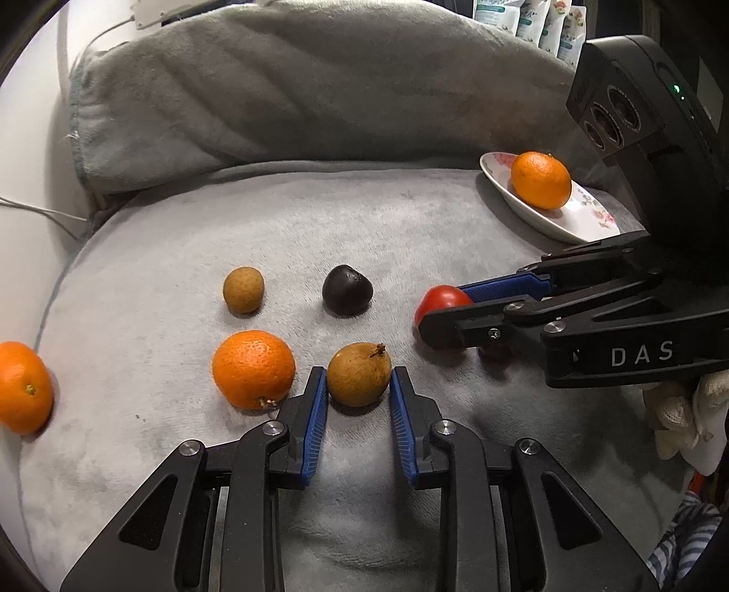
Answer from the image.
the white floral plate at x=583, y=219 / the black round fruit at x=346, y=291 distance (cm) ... 30.0
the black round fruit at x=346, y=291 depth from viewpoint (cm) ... 14.6
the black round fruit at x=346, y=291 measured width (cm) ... 2.7
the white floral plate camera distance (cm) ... 24.0
